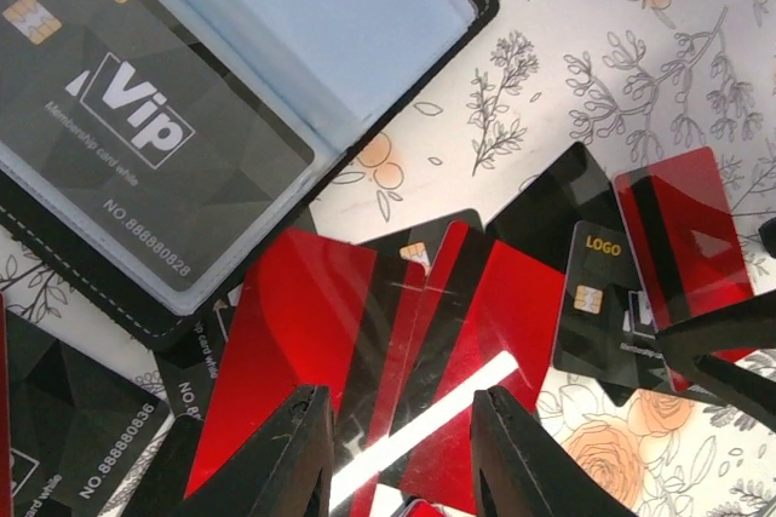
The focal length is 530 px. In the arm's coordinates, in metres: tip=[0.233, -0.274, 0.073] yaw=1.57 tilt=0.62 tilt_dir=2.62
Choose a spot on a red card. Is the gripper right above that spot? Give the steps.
Red card: at (682, 235)
Where the gripper would land: (331, 359)
Error right in the picture ≈ 0.139 m
Error up in the picture ≈ 0.038 m
Picture right, in the arm's axes = (cos(yaw), sin(yaw)) = (cos(1.57), sin(1.57)) = (0.001, 1.000)
Picture up, in the arm's axes = (-sin(yaw), cos(yaw)) = (-1.000, 0.001)
Move = error right × picture right + error up × picture up = 0.139 × (0.001, 1.000) + 0.038 × (-1.000, 0.001) = (-0.038, 0.139) m
Goal = tip + move = (0.233, -0.274) + (-0.038, 0.139) = (0.195, -0.135) m
Distance to move = √((-0.038)² + 0.139²) = 0.144 m
Lined up (within 0.02 m)? 0.144 ≥ 0.02, so no
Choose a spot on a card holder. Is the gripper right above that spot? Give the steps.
Card holder: at (141, 84)
Where the gripper would land: (331, 359)
Error right in the picture ≈ -0.053 m
Error up in the picture ≈ 0.076 m
Picture right, in the arm's axes = (cos(yaw), sin(yaw)) = (cos(1.57), sin(1.57)) = (0.001, 1.000)
Picture up, in the arm's axes = (-sin(yaw), cos(yaw)) = (-1.000, 0.001)
Move = error right × picture right + error up × picture up = -0.053 × (0.001, 1.000) + 0.076 × (-1.000, 0.001) = (-0.076, -0.053) m
Goal = tip + move = (0.233, -0.274) + (-0.076, -0.053) = (0.157, -0.327) m
Distance to move = √((-0.076)² + (-0.053)²) = 0.093 m
Lined up (within 0.02 m)? 0.093 ≥ 0.02, so no
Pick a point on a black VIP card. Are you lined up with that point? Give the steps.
Black VIP card: at (102, 98)
Where the gripper would land: (331, 359)
Error right in the picture ≈ -0.062 m
Error up in the picture ≈ 0.071 m
Picture right, in the arm's axes = (cos(yaw), sin(yaw)) = (cos(1.57), sin(1.57)) = (0.001, 1.000)
Picture up, in the arm's axes = (-sin(yaw), cos(yaw)) = (-1.000, 0.001)
Move = error right × picture right + error up × picture up = -0.062 × (0.001, 1.000) + 0.071 × (-1.000, 0.001) = (-0.071, -0.062) m
Goal = tip + move = (0.233, -0.274) + (-0.071, -0.062) = (0.162, -0.336) m
Distance to move = √((-0.071)² + (-0.062)²) = 0.094 m
Lined up (within 0.02 m)? 0.094 ≥ 0.02, so no
